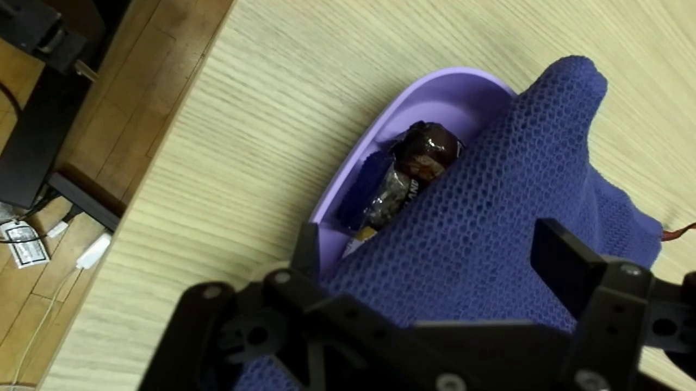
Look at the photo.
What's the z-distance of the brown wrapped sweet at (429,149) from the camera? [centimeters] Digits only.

21.0

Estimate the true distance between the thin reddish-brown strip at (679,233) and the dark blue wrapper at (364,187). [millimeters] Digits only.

341

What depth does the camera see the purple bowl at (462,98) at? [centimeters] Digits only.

24.1

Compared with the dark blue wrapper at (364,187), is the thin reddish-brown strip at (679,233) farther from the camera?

Yes

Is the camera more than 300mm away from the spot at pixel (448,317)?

No

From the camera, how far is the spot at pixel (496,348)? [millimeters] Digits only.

90

